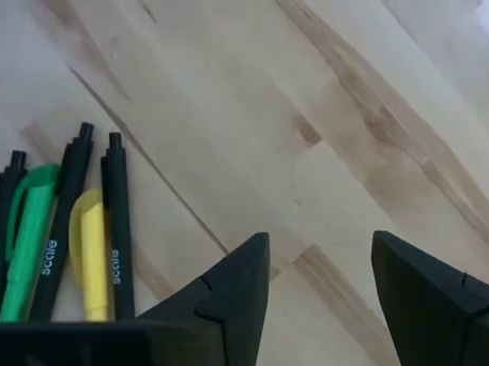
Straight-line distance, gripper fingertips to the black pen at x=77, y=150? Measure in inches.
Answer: 6.2 in
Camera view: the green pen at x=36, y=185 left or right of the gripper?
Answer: Left
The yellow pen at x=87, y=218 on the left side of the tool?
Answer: Yes
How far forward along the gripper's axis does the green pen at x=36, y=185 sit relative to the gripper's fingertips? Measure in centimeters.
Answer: 7.7 cm
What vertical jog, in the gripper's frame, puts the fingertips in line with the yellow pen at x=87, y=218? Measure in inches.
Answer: 0.9 in down
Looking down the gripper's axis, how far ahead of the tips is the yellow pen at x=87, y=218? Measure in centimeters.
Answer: 7.1 cm
